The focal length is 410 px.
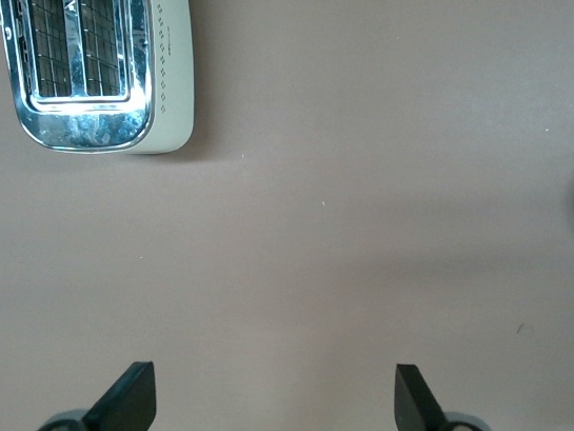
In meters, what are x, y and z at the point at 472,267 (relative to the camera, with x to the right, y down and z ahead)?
(0.286, 0.080, 0.615)

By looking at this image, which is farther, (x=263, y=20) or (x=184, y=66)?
(x=263, y=20)

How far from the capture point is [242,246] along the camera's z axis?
2.068ft

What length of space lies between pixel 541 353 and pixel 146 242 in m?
0.651

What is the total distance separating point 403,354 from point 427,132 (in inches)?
13.72

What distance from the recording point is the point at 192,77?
567mm

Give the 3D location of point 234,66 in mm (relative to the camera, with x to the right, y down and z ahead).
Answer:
(-75, -212, 595)

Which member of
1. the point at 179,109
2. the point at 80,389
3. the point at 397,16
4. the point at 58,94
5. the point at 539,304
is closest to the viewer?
the point at 58,94

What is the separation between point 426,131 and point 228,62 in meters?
0.302

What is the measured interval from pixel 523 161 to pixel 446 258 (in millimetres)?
181

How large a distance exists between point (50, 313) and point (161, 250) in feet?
0.717

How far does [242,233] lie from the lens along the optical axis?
62.8 cm

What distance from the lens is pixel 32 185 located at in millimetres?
637

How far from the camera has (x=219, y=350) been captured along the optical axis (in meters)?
0.656

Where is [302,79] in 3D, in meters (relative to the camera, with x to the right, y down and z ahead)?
(0.023, -0.194, 0.592)

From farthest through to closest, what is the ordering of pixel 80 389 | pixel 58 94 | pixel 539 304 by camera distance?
pixel 80 389
pixel 539 304
pixel 58 94

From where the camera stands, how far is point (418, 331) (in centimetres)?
63.4

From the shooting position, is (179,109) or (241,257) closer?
(179,109)

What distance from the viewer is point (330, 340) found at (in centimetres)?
64.4

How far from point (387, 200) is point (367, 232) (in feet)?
0.184

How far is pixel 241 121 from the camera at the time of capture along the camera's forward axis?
605 mm

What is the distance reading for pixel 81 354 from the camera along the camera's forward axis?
0.671 m
